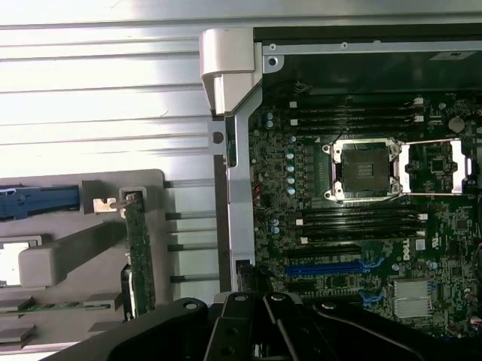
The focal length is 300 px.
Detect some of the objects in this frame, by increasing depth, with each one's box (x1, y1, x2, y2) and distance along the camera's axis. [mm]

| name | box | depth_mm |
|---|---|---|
| gray plastic part | [19, 222, 126, 287] | 221 |
| blue plastic part | [0, 187, 80, 221] | 235 |
| green circuit board | [125, 192, 155, 317] | 312 |
| gray plastic part | [83, 293, 123, 311] | 341 |
| gray plastic part | [88, 321, 122, 336] | 348 |
| blue plastic part | [359, 290, 386, 307] | 350 |
| open computer chassis | [201, 25, 482, 338] | 353 |
| blue plastic part | [285, 258, 384, 276] | 353 |
| green circuit board | [249, 93, 479, 337] | 353 |
| white square component | [416, 239, 426, 251] | 359 |

